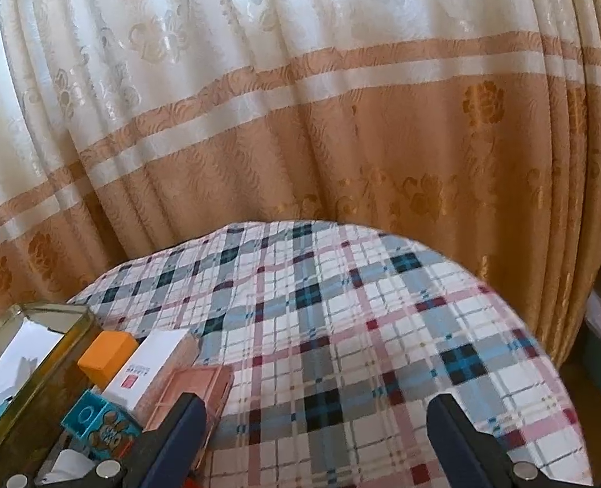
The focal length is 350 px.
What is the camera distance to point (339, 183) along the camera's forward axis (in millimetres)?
473

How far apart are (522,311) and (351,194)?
16.52 inches

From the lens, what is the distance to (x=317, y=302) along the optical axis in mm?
261

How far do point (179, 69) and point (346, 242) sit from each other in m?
0.313

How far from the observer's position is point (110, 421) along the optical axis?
165mm

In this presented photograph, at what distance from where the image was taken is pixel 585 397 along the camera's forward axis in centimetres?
56.4

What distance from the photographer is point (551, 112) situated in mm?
403

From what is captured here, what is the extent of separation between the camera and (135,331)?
1.000 ft

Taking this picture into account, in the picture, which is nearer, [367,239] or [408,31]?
[367,239]

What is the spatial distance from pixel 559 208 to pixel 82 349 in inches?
26.24

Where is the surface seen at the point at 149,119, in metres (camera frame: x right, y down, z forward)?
(-0.195, -0.169, 0.409)

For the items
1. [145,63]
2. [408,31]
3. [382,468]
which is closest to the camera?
[382,468]

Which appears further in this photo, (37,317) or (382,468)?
(37,317)

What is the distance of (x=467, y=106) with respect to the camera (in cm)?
50.4

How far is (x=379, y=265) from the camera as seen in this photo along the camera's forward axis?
0.892 feet

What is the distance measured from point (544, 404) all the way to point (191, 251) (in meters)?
0.383

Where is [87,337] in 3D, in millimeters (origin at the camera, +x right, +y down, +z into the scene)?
(-185, 72, 254)

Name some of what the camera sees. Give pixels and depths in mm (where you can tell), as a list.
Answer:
- curtain (254, 83): 381 mm
- gold tin (9, 402)
- plaid cloth (368, 345): 205 mm
